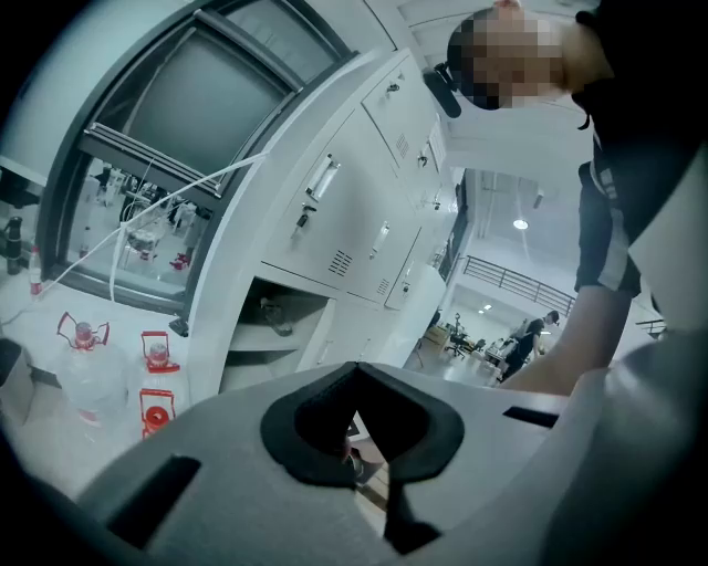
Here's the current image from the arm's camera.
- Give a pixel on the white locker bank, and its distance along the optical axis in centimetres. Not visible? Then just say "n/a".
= (x=364, y=210), 45.3 centimetres
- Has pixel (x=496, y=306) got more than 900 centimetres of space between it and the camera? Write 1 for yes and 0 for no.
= 0
